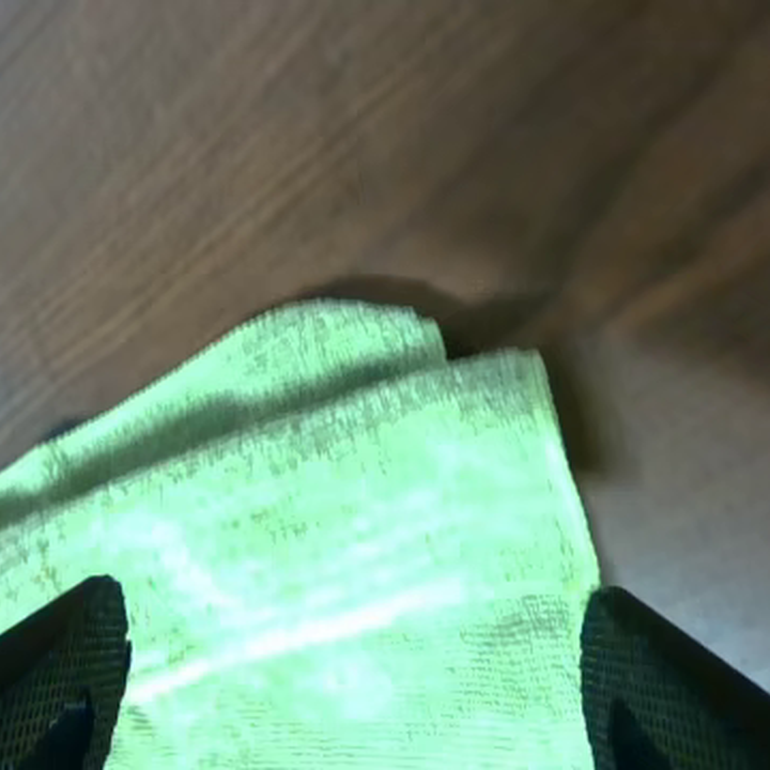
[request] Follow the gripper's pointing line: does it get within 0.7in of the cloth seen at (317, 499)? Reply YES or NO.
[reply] NO
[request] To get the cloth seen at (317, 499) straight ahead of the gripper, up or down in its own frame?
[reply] down
